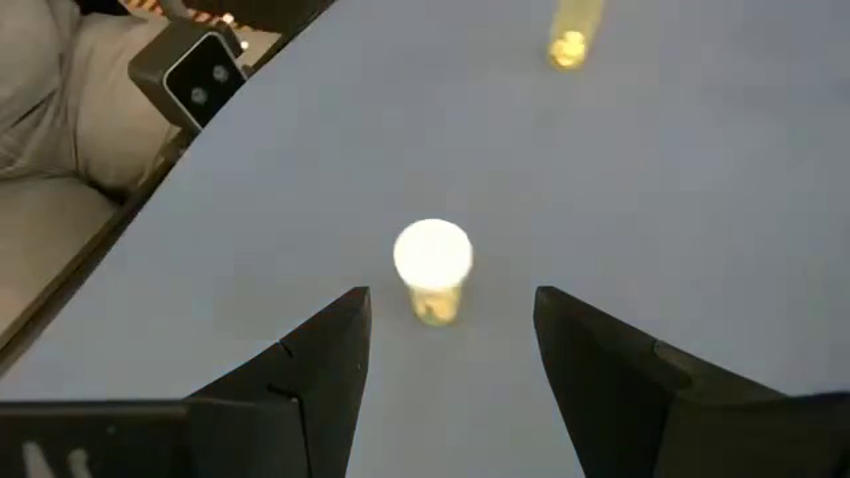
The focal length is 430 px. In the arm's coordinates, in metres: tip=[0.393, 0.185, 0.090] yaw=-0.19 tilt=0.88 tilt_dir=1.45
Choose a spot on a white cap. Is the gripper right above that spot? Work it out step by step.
White cap: at (432, 251)
Spot straight below the gripper: (464, 383)
Error right in the picture ≈ -0.009 m
Error up in the picture ≈ 0.032 m
Picture right, in the arm's axes = (cos(yaw), sin(yaw)) = (cos(-0.19), sin(-0.19)) = (0.982, -0.189)
Picture up, in the arm's axes = (-sin(yaw), cos(yaw)) = (0.189, 0.982)
Move = error right × picture right + error up × picture up = -0.009 × (0.982, -0.189) + 0.032 × (0.189, 0.982) = (-0.003, 0.033) m
New position = tip + move = (0.393, 0.185) + (-0.003, 0.033) = (0.390, 0.218) m
Distance to move = √((-0.003)² + 0.033²) = 0.033 m
Lined up (within 0.02 m)? 0.033 ≥ 0.02, so no
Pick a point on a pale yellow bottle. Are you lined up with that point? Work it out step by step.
Pale yellow bottle: at (571, 35)
Spot straight below the gripper: (464, 383)
Error right in the picture ≈ 0.070 m
Error up in the picture ≈ 0.182 m
Picture right, in the arm's axes = (cos(yaw), sin(yaw)) = (cos(-0.19), sin(-0.19)) = (0.982, -0.189)
Picture up, in the arm's axes = (-sin(yaw), cos(yaw)) = (0.189, 0.982)
Move = error right × picture right + error up × picture up = 0.070 × (0.982, -0.189) + 0.182 × (0.189, 0.982) = (0.103, 0.165) m
New position = tip + move = (0.393, 0.185) + (0.103, 0.165) = (0.496, 0.350) m
Distance to move = √(0.103² + 0.165²) = 0.195 m
Lined up (within 0.02 m)? 0.195 ≥ 0.02, so no
